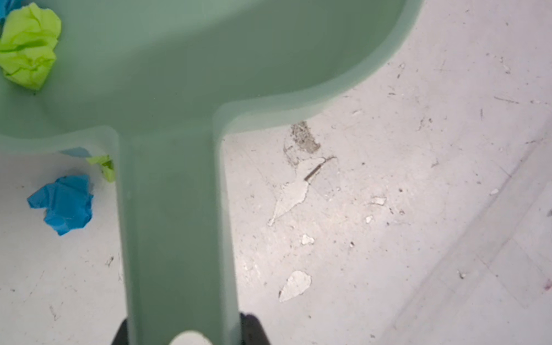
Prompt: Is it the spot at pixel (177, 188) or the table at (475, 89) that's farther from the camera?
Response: The table at (475, 89), I'd say.

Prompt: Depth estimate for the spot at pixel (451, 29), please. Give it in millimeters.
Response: Roughly 195 mm.

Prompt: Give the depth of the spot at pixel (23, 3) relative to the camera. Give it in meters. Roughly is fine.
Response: It's roughly 0.12 m from the lens.

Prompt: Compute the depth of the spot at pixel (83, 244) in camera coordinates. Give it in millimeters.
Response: Depth: 174 mm.

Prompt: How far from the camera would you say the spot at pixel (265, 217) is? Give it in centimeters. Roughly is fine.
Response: 19 cm from the camera.

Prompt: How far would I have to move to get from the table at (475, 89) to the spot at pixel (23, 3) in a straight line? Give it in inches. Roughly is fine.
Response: That's roughly 8 in.

